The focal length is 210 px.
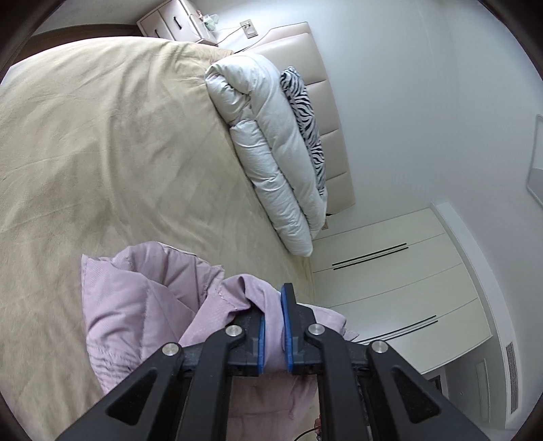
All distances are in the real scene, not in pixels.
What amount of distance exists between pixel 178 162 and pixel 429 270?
7.844 feet

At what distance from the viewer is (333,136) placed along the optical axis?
1.529 m

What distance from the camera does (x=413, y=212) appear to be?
2.262 meters

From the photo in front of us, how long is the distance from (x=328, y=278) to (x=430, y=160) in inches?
72.00

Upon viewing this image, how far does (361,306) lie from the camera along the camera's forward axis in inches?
73.97

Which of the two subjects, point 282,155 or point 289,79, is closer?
point 289,79

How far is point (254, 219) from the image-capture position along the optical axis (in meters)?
0.718

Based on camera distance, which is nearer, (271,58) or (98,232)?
(98,232)

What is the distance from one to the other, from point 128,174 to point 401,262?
241.5cm

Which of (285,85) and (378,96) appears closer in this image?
(285,85)

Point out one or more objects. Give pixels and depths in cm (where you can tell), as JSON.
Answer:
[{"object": "nightstand", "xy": [169, 20]}, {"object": "pale lilac padded jacket", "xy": [135, 305]}, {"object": "folded white duvet", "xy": [271, 152], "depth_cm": 74.1}, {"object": "beige bed", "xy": [101, 152], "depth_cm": 15.9}, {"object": "zebra-print pillow", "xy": [305, 115], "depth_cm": 68.3}, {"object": "padded headboard", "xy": [322, 84], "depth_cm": 123.0}]

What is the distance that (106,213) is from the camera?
165mm

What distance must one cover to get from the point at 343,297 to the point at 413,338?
0.874 metres

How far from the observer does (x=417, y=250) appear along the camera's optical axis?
195.3 cm

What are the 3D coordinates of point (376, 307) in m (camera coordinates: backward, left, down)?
(-1.802, -1.039, 0.737)

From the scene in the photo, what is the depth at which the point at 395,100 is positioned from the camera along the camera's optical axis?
52.36 inches

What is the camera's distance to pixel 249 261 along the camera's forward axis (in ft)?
1.871

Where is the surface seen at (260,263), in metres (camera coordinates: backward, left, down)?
(-0.656, 0.039, 0.092)
